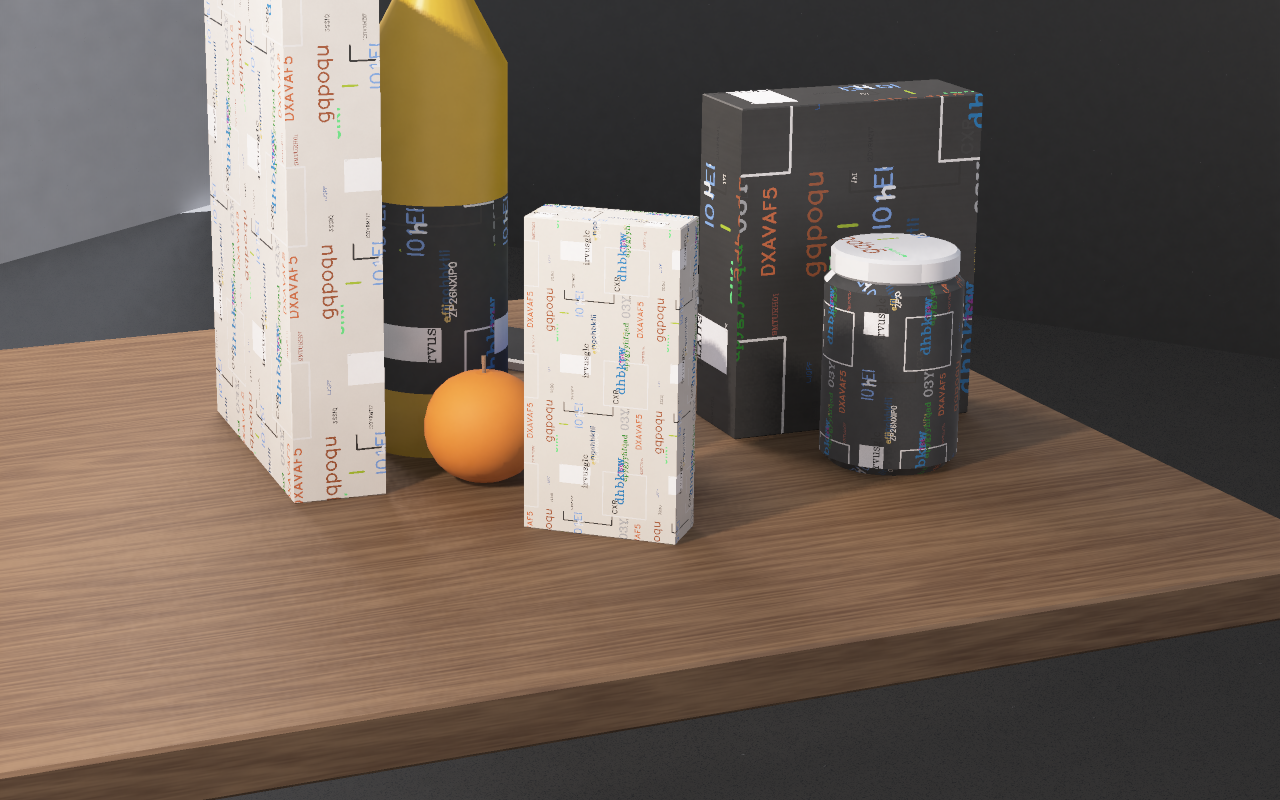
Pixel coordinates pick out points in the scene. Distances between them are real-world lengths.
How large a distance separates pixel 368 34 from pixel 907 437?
395 millimetres

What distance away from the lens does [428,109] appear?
1564 millimetres

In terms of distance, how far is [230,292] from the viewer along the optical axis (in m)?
1.643

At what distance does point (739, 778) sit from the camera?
3244 millimetres

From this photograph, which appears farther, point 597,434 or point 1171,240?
point 1171,240

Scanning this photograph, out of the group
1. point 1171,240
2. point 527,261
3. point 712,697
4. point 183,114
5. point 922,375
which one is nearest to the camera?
point 712,697

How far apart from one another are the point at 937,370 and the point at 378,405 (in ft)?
1.079

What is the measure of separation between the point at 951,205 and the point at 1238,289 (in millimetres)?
3567

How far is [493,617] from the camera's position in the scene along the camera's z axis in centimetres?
136.8

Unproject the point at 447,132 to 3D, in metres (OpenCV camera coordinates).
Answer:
(-0.112, -0.156, 1.569)

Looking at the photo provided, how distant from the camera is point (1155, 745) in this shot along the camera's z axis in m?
3.355

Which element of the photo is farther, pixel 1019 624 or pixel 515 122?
pixel 515 122

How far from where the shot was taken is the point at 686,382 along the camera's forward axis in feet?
4.810

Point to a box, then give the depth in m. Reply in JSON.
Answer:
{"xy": [610, 372], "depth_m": 1.461}

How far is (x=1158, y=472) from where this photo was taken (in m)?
1.614

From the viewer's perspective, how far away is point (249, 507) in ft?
5.020

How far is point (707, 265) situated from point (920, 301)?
0.167m

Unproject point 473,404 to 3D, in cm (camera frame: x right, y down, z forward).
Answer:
(-9.6, 0.3, 154.6)
